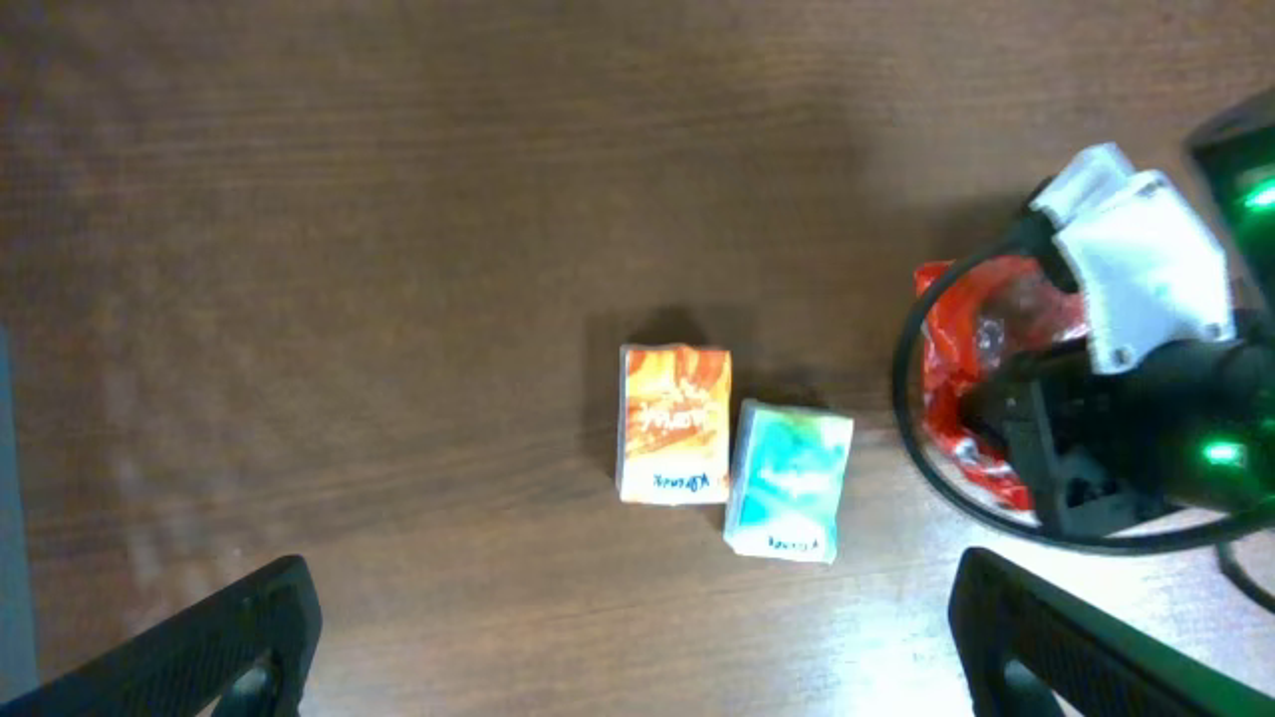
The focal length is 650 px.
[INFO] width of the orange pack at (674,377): 5 cm
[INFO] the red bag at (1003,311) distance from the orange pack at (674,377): 17 cm
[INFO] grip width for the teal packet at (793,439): 5 cm
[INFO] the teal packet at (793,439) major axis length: 7 cm
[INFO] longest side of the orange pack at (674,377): 8 cm
